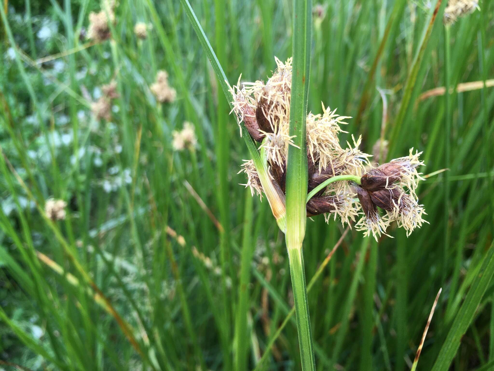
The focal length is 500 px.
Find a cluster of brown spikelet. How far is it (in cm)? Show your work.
Position in the image: (326, 160)
Edge pixels: (230, 90), (420, 225)
Apparent size = √((420 − 230)² + (225 − 90)²) = 233 px
Physical size ≈ 6.1 cm
Distance = focal length × physical size ÷ apparent size = 500 × 6.1 ÷ 233 = 13.1 cm
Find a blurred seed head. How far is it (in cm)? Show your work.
Position in the image: (105, 102)
Edge pixels: (98, 119), (113, 80)
Apparent size = √((113 − 98)² + (119 − 80)²) = 42 px
Physical size ≈ 2.8 cm
Distance = focal length × physical size ÷ apparent size = 500 × 2.8 ÷ 42 = 33.3 cm
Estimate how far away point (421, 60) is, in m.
0.194
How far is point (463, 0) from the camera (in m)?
0.222
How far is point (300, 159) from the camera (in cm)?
11.9
